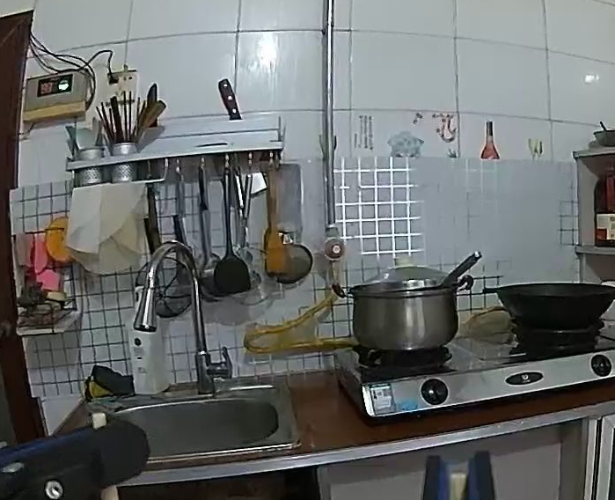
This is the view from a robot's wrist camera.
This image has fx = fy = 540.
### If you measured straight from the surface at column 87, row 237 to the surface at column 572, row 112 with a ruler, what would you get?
around 1.50 m

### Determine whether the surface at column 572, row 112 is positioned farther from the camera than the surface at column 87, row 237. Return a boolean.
true

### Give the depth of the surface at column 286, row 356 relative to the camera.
around 1.48 m

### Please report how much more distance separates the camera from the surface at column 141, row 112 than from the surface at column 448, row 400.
around 0.36 m

